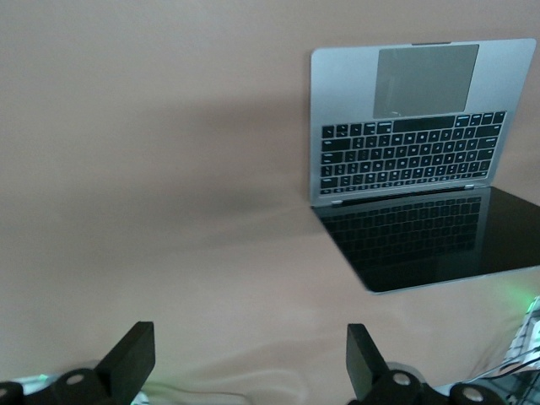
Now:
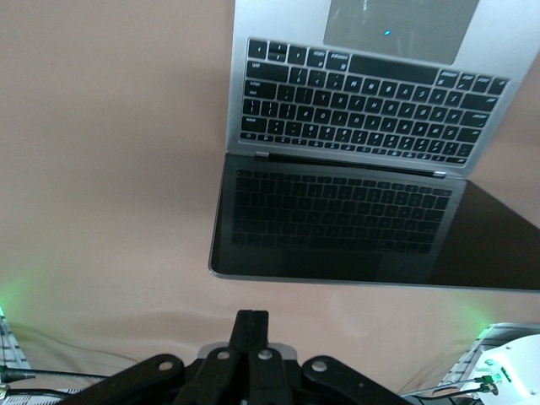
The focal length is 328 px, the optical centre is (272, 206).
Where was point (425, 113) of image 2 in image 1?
[451, 147]
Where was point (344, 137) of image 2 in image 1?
[395, 177]
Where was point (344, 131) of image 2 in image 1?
[394, 172]
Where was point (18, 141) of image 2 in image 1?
[156, 232]
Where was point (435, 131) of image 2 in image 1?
[460, 157]
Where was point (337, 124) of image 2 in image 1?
[388, 169]
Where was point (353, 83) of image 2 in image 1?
[397, 139]
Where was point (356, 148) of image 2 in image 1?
[405, 183]
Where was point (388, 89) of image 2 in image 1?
[422, 137]
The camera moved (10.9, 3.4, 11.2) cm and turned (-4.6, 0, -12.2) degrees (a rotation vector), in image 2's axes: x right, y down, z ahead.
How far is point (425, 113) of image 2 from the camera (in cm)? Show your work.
Same point in image 1: (451, 147)
Lens distortion: small
Corrected for the turn = (451, 147) rotated by (4.6, 0, 12.2) degrees = (465, 160)
Disparity in y = 160 - 113 = 47 px
Pixels from centre = 160 - 206 = -46 px
Depth = (focal length * move down - pixels from centre * move ahead) / disparity = (328 * 3.4 - (-46) * 11.2) / 47 = (1115.2 - (-515.2)) / 47 = 1630.4 / 47 = 34.7 cm
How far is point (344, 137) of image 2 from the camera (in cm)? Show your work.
Same point in image 1: (395, 177)
Lens distortion: small
Corrected for the turn = (395, 177) rotated by (4.6, 0, 12.2) degrees = (402, 177)
Disparity in x = 402 - 344 = 58 px
Pixels from centre = 402 - 272 = 130 px
Depth = (focal length * move right - pixels from centre * move ahead) / disparity = (328 * 10.9 - 130 * 11.2) / 58 = (3575.2 - 1456) / 58 = 2119.2 / 58 = 36.5 cm
